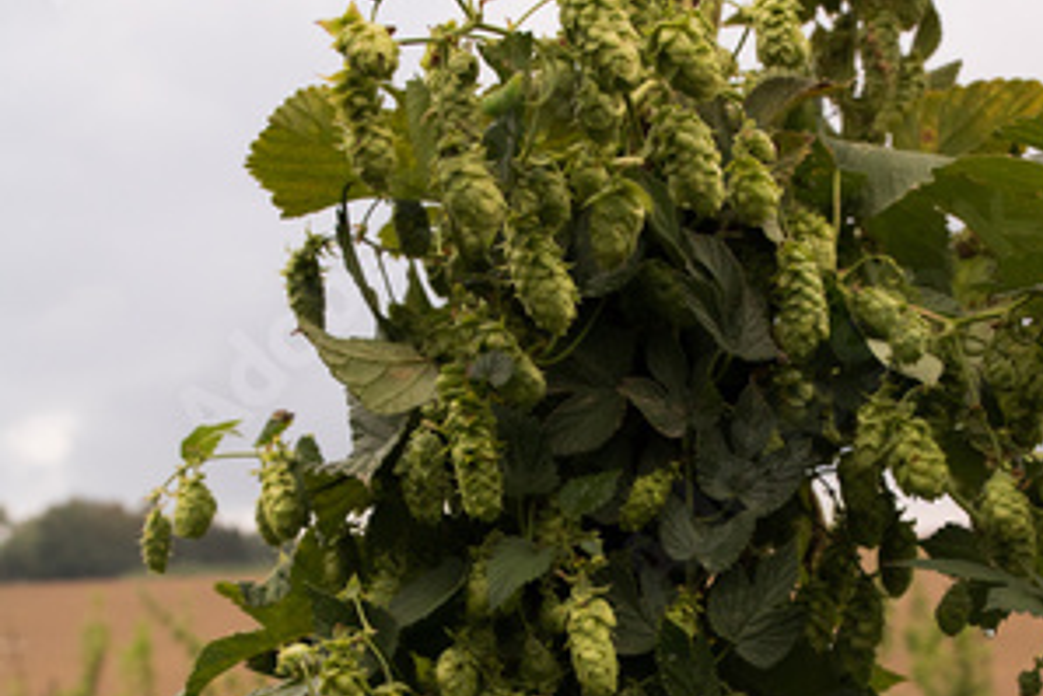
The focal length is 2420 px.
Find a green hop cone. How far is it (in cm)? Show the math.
Pixel: (474, 449)
Edges: (453, 372), (488, 519)
Apparent size = √((488 - 453)² + (519 - 372)²) = 151 px
Real size ≈ 4.3 cm
Depth = focal length × real size / apparent size = 2420 × 4.3 / 151 = 68.9 cm
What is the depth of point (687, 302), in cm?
72.2
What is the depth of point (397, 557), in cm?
75.0
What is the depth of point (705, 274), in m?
0.733
